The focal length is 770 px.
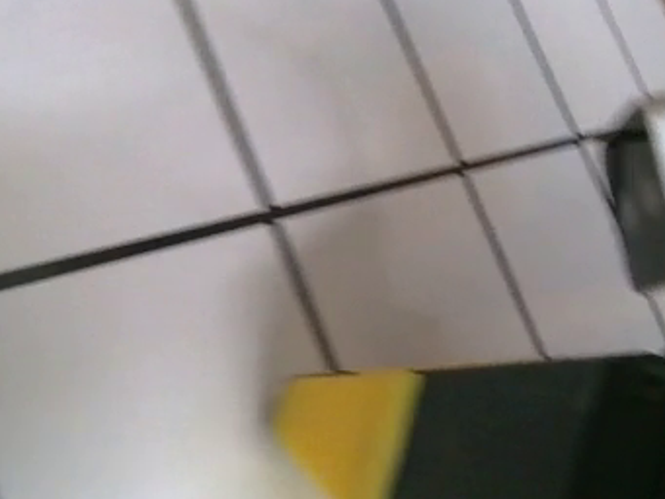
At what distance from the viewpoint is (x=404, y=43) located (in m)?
0.29

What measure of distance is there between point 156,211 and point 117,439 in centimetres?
5.7

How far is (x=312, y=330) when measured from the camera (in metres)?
0.21

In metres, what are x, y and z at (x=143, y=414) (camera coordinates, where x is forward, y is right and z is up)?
(0.165, -0.041, -0.036)

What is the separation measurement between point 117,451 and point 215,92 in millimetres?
104

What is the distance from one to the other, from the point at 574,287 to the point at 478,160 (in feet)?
0.21

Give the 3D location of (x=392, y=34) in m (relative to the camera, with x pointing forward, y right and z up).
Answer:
(0.287, 0.021, 0.078)

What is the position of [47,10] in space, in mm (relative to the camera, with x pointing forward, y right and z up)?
(183, -70, 59)

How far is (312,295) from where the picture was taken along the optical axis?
0.21 metres

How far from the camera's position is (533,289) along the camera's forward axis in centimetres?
29.3

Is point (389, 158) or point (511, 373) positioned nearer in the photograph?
point (511, 373)

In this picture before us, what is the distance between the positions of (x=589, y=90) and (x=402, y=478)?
0.28 metres

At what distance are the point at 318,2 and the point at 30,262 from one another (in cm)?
14.7

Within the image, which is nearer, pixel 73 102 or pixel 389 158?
pixel 73 102

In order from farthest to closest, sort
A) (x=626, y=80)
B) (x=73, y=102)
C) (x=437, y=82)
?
(x=626, y=80) → (x=437, y=82) → (x=73, y=102)

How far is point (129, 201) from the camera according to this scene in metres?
0.18

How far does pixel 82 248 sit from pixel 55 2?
0.213ft

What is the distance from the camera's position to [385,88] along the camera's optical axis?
0.27 metres

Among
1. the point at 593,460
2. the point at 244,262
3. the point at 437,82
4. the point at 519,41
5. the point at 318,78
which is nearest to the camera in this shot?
the point at 593,460

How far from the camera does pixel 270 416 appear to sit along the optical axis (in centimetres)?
18.9

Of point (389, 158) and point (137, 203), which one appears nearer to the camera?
point (137, 203)

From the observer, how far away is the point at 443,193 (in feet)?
0.90

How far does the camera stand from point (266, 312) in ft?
0.66
